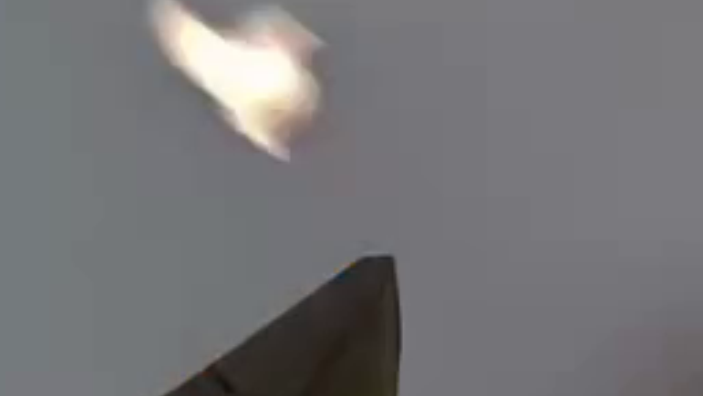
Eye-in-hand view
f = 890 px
**Give me the range from the camera to the spot at 222,39. [centimeters] Return JSON.**
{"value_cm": 18.6}

**Quick one: depth of the spot at 395,50? [centimeters] Return JSON.**
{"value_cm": 18.8}

**What's the distance to the spot at 512,228 from the camera position? [centimeters] Return JSON.**
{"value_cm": 19.5}

**camera to the spot at 545,42 distance pls
[centimeters] Return JSON.**
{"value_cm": 18.6}

**What's the z-distance of the spot at 474,315 from the camera? [centimeters] Return JSON.**
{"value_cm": 20.0}

**Less than 30 centimeters from the camera: is that where the spot at 28,301 is? Return JSON.**
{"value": true}

**What's the camera's distance to the spot at 359,285? [centimeters] Return JSON.**
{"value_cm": 9.7}

